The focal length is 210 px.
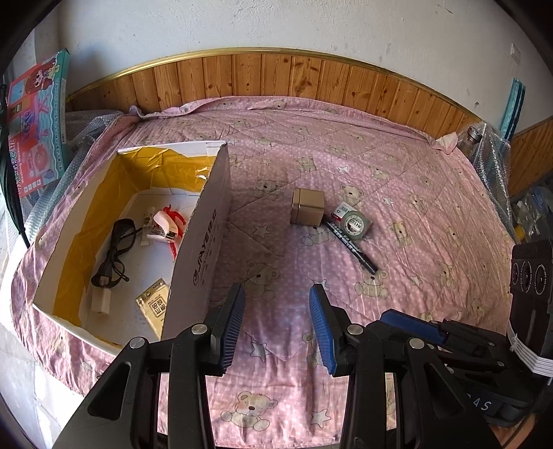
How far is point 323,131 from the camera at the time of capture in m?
0.57

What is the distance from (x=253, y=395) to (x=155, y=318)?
157 millimetres

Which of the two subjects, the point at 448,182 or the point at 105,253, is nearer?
the point at 105,253

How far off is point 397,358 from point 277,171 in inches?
16.70

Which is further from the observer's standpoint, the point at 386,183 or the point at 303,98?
the point at 303,98

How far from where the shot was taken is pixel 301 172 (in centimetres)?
44.7

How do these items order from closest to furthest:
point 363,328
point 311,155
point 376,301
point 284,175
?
point 363,328 → point 376,301 → point 284,175 → point 311,155

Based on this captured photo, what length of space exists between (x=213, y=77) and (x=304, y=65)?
29.1cm

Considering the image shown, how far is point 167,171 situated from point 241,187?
150 mm

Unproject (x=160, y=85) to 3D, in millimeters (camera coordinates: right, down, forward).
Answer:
(-397, -511, 513)

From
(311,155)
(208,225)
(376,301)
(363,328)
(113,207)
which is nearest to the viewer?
(363,328)

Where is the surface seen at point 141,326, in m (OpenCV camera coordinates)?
(-0.195, 0.133, 0.240)

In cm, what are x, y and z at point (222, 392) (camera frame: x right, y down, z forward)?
(-6.7, 19.7, 20.3)

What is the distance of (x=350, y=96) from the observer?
1.888 ft

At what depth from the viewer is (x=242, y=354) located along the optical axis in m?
0.24

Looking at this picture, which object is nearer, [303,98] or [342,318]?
[342,318]

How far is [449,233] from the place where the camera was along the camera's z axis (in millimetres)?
378

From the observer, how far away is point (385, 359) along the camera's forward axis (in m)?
0.06

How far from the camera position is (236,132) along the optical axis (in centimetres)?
53.0

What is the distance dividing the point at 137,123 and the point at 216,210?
62.9 centimetres

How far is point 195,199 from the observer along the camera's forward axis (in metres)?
0.38

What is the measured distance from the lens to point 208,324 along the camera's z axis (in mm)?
85

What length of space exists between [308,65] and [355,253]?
22.90 inches
